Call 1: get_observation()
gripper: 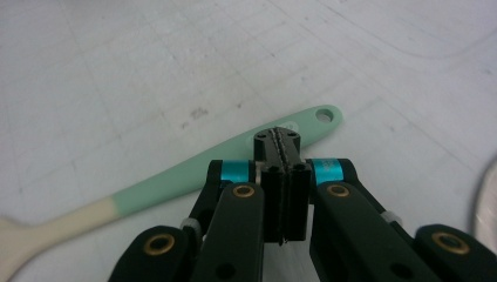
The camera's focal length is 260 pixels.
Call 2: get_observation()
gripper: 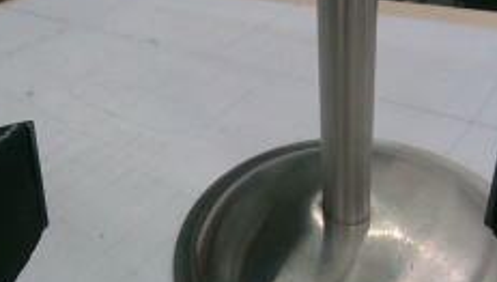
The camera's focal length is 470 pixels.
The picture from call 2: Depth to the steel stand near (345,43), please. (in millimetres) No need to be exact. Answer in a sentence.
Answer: It's 147 millimetres away.
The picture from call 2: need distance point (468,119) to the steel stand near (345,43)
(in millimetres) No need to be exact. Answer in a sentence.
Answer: It comes to 149 millimetres.
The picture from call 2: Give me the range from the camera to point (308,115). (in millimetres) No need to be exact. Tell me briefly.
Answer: Somewhere near 286 millimetres.
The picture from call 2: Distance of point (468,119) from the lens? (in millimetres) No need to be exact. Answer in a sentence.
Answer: That's 265 millimetres.
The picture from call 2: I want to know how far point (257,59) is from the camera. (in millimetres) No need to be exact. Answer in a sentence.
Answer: I'd estimate 362 millimetres.
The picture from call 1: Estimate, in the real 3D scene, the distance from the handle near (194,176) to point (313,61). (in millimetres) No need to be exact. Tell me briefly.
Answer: Best guess: 92 millimetres.
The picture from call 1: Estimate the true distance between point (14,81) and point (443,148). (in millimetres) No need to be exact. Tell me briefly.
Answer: About 235 millimetres, straight-line.
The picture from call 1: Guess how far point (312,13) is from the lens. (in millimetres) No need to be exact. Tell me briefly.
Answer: Depth: 165 millimetres.
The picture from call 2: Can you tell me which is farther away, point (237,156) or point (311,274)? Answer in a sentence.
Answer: Point (237,156) lies farther out.
